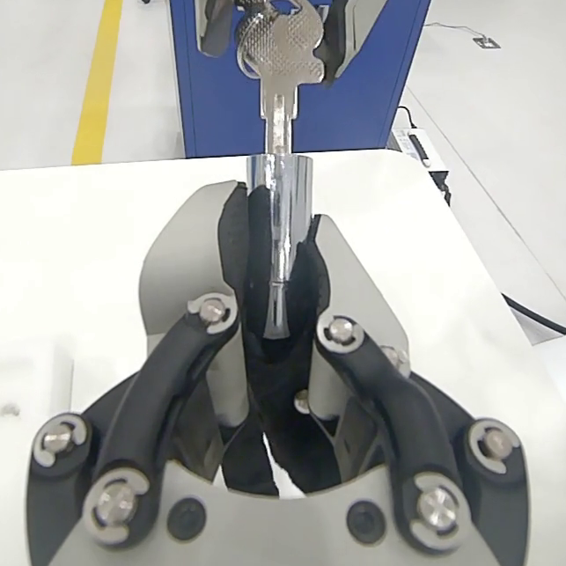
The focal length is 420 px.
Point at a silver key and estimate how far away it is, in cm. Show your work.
Pixel: (277, 43)
Endpoints: (241, 70), (323, 68)
Size in the image = √((323 - 241)² + (70 - 68)²) = 82 px
Physical size ≈ 2.5 cm
Distance from the camera = focal length · physical size / size in the image = 420 · 2.5 / 82 = 12.8 cm
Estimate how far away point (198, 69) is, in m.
1.017
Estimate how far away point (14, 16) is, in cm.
208.2
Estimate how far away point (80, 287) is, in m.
0.401
